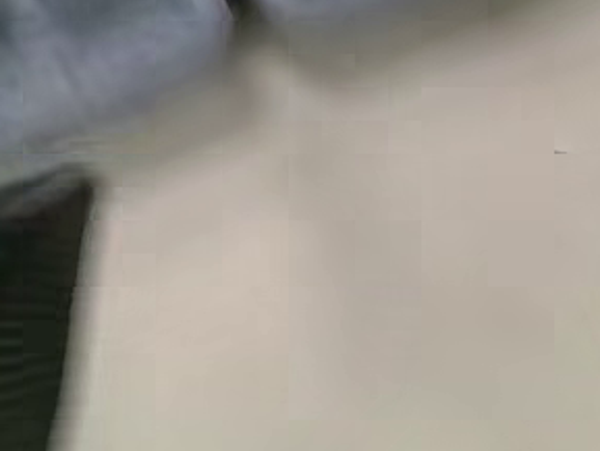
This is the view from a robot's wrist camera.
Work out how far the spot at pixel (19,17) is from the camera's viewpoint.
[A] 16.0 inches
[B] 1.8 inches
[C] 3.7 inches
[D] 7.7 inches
[D]
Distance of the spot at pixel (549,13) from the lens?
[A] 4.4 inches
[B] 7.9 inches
[B]
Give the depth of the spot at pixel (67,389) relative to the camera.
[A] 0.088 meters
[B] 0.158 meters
[A]
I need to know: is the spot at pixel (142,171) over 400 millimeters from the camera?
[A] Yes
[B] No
[B]
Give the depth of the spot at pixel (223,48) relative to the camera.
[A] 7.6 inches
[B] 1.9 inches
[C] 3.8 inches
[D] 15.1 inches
[A]
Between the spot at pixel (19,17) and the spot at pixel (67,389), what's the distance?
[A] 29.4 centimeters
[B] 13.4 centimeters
[B]
